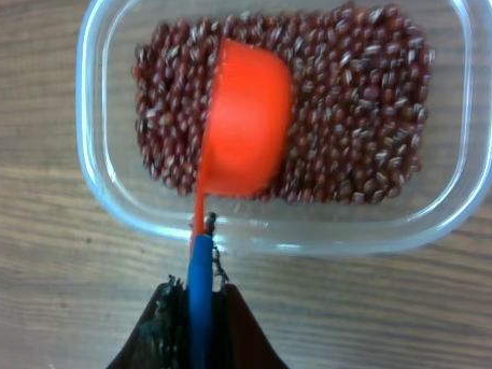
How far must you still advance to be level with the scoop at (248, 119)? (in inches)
2.6
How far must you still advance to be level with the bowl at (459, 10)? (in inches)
5.0
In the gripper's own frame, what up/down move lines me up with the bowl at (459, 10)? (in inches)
up 2.9
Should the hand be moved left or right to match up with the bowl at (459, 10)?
right
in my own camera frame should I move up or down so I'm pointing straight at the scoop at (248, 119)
up
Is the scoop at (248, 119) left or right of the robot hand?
right
